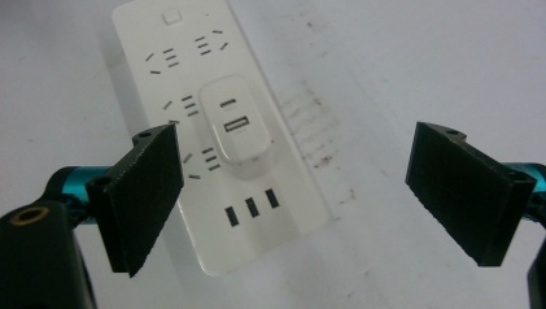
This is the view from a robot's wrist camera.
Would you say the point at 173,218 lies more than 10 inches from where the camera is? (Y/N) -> N
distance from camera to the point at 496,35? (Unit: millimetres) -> 253 millimetres
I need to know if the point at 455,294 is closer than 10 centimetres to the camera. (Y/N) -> N
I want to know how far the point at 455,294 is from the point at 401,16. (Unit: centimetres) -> 23.3 centimetres
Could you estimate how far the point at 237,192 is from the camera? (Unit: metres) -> 0.183 metres
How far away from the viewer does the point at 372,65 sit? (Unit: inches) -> 9.6 inches
